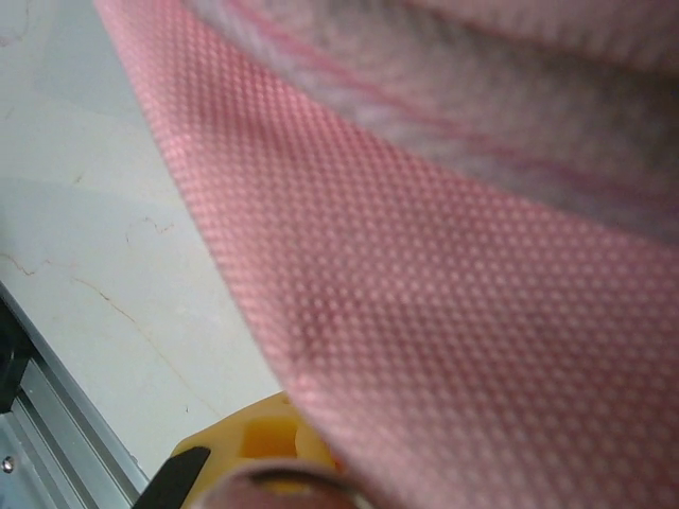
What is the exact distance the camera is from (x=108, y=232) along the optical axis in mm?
223

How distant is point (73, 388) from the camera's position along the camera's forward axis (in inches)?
9.07

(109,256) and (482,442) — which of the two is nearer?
(482,442)

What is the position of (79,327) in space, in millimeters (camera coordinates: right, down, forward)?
(-144, 41, 231)

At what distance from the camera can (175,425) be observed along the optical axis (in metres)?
0.188

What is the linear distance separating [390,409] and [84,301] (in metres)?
0.229

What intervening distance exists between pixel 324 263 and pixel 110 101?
216mm

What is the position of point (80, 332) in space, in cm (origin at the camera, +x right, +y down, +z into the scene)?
(-14.4, 4.3, 23.1)

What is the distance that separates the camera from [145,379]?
20.0 centimetres

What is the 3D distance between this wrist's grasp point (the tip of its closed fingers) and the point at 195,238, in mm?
123

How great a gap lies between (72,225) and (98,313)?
58 millimetres

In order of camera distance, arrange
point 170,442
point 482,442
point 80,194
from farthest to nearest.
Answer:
point 80,194 > point 170,442 > point 482,442

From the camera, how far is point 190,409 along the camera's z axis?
184 mm

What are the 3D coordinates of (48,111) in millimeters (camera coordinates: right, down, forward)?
(-184, -91, 263)

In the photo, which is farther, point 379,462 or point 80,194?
point 80,194

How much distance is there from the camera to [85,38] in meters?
0.244

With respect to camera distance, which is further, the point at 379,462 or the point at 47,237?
the point at 47,237

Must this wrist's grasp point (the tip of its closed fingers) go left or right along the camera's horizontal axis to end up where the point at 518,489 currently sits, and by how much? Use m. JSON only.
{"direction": "right", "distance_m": 0.020}

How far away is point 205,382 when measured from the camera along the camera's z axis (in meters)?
0.180

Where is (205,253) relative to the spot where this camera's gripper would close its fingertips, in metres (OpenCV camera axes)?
(-0.060, -0.034, 0.091)

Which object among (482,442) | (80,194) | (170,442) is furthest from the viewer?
(80,194)

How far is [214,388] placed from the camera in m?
0.177

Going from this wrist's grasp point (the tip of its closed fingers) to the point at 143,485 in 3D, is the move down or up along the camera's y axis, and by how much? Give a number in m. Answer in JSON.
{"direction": "down", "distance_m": 0.076}

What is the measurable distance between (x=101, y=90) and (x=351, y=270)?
0.759 ft

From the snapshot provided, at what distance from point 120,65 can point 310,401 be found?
9.29 inches

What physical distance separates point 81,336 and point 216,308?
10.6 centimetres

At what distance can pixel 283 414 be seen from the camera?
2.92 inches
